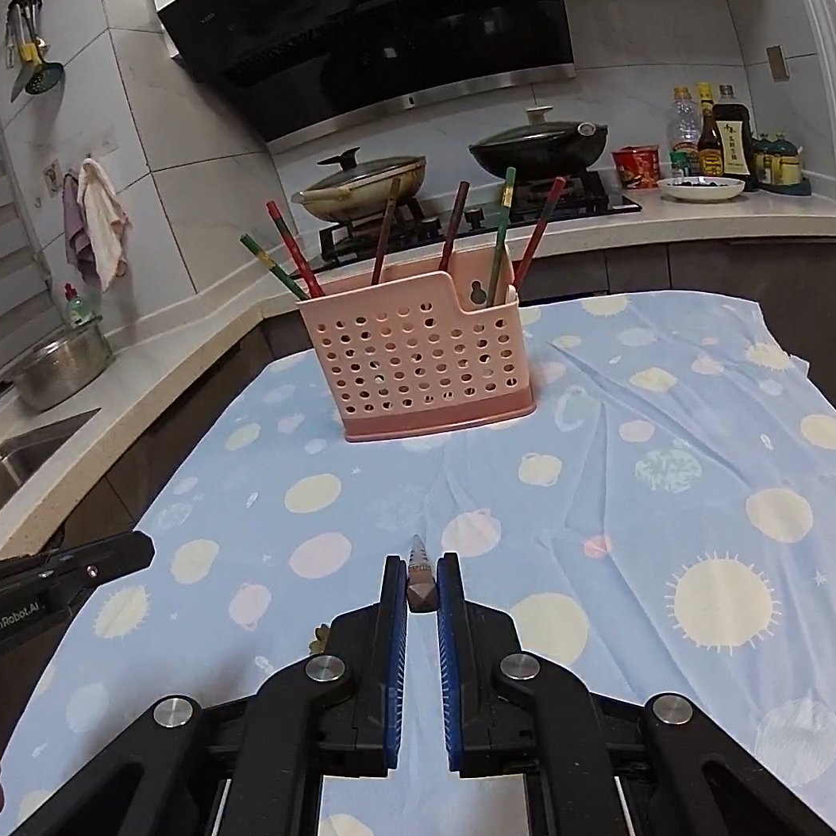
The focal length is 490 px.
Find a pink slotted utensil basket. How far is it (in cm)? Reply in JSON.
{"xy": [414, 356], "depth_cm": 41.4}
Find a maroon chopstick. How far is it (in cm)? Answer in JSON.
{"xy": [560, 184], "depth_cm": 31.6}
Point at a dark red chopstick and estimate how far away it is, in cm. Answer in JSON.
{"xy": [272, 209], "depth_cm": 40.8}
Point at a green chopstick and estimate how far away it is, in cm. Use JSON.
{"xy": [510, 173], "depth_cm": 38.1}
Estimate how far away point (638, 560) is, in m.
0.273
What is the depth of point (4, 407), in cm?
81.9
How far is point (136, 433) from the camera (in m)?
0.605
